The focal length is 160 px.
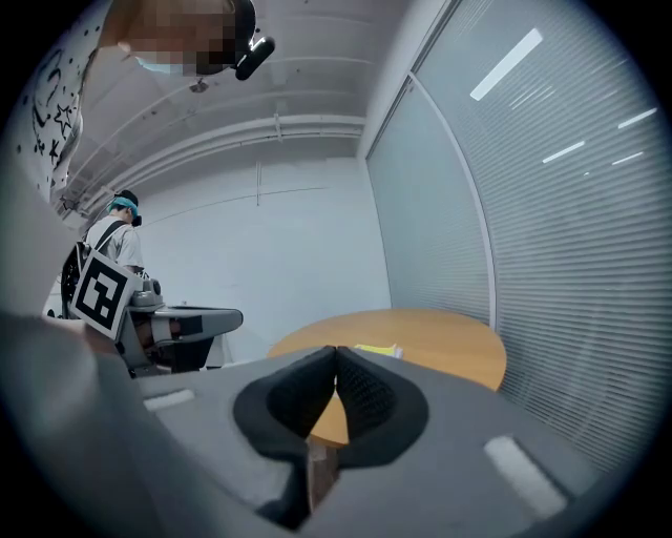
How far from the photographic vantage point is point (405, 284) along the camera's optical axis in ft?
4.391

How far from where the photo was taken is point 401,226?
4.289 ft

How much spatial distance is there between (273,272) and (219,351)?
1200 mm

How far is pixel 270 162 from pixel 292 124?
629mm

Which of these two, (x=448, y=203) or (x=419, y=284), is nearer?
(x=448, y=203)

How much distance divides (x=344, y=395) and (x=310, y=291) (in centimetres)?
171.2

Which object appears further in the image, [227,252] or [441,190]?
[227,252]

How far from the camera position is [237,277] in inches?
65.64

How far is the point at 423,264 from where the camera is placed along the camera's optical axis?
1.088m

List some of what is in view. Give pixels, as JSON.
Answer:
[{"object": "book", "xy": [378, 350]}]

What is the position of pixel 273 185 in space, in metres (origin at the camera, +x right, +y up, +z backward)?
(-0.840, 1.071, -1.858)

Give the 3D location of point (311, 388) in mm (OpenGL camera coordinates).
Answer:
(-15, -70, -78)

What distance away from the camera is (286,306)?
67.37 inches

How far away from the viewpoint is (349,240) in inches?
74.15

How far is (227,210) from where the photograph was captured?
1.725 m

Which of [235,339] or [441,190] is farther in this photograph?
[235,339]

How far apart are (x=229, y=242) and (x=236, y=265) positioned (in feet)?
1.013

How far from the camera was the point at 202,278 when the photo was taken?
159.1 centimetres
